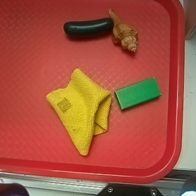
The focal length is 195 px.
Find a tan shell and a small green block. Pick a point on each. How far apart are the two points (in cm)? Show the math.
Tan shell: at (124, 35), depth: about 28.0 cm
Small green block: at (138, 92), depth: about 28.1 cm
Offset in the image plane: about 8.6 cm
Depth offset = 28.1 - 28.0 = 0.1 cm
Total distance = sqrt(offset in the image plane^2 + depth offset^2) = sqrt(8.6^2 + 0.1^2) = 8.6 cm
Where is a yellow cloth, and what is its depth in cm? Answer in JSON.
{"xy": [80, 106], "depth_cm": 27.1}
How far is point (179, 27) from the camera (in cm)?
29.0
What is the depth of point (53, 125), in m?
0.293
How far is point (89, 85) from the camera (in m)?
0.269
